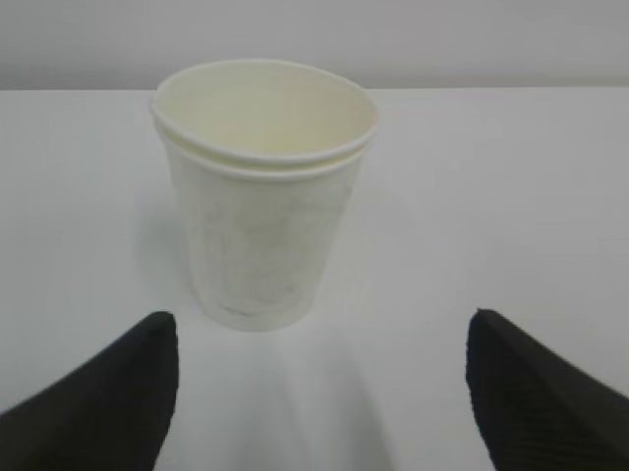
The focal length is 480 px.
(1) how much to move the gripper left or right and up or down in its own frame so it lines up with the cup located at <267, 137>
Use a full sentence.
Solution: The alignment correction needed for the cup located at <267, 137> in the tool frame is 22 mm to the left and 34 mm up.
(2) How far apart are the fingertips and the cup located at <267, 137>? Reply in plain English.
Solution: Straight-line range from the fingertips to the cup located at <267, 137>: 99 mm.
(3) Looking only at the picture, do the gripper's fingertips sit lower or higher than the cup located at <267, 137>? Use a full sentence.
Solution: In the picture, the gripper's fingertips appear lower than the cup located at <267, 137>.
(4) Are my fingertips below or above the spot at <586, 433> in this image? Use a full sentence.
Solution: In the image, the fingertips are above the spot at <586, 433>.
